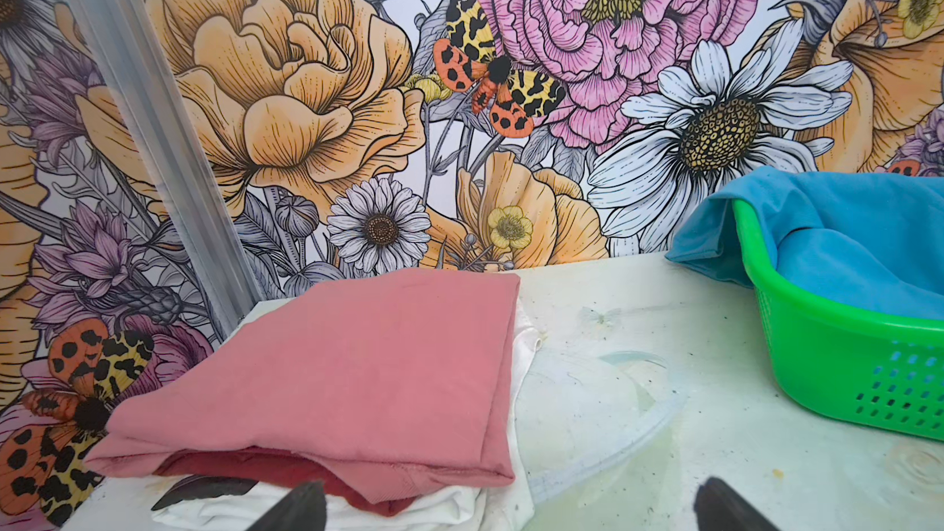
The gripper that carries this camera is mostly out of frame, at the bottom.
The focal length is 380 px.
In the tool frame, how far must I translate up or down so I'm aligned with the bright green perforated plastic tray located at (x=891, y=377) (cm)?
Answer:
5.6 down
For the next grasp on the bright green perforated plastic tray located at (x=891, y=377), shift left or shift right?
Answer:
right
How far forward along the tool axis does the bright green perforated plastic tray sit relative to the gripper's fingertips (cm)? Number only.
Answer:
11.3
